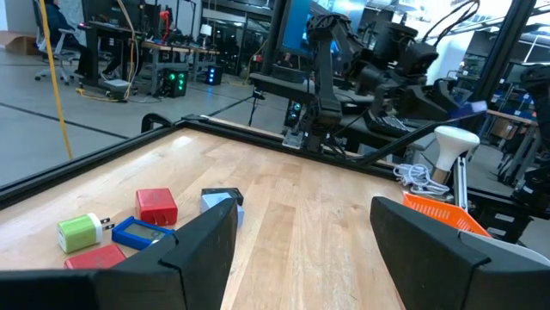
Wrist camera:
For this image, determine the depth of the surface at (418,174). Answer in m. Digits only. 0.71
Distance of the surface at (316,182) from the lens? Answer in m. Digits only. 0.62
Where along the depth axis is the surface at (66,108), counting from the camera? Answer in m. Digits only. 3.10
Distance, the surface at (112,27) to the surface at (33,27)? Answer in m. Digits only. 2.34
I want to know how far the surface at (112,27) is from the camera. Answer in m. Digits only. 3.45
